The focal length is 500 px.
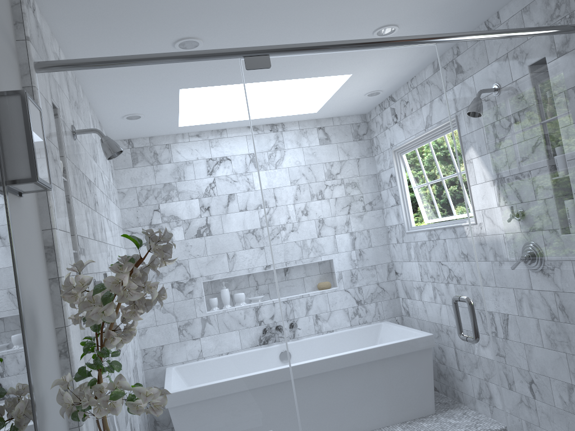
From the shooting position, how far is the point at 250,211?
6.42 metres

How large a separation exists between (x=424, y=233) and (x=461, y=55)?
7.62 feet

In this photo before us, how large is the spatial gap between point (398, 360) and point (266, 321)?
160cm

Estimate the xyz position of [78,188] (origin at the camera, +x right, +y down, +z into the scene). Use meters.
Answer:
(-2.20, -0.28, 5.24)

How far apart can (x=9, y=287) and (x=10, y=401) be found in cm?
26

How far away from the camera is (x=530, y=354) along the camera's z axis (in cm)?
443

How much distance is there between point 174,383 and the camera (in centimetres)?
514

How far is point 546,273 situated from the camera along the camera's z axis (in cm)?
465

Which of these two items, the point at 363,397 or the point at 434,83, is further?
the point at 434,83

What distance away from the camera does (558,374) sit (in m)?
4.27

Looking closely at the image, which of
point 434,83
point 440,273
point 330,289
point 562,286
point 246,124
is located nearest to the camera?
point 562,286

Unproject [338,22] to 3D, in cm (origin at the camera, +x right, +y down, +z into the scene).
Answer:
(26, -98, 252)

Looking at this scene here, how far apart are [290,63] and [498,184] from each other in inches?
112

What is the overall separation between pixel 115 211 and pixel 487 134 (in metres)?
4.53

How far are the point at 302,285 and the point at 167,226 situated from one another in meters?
1.91

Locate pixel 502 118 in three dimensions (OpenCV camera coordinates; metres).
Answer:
(2.43, -1.10, 5.63)

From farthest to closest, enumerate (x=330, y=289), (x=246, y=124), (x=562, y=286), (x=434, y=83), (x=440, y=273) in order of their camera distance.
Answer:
(x=246, y=124) > (x=434, y=83) > (x=330, y=289) > (x=440, y=273) > (x=562, y=286)

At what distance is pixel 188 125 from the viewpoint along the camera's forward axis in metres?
6.84

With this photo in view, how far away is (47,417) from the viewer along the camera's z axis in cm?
139

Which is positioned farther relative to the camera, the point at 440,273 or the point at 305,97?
the point at 305,97

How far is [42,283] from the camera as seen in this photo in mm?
1548

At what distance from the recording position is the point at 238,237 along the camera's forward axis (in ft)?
20.5

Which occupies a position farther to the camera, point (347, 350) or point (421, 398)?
point (347, 350)
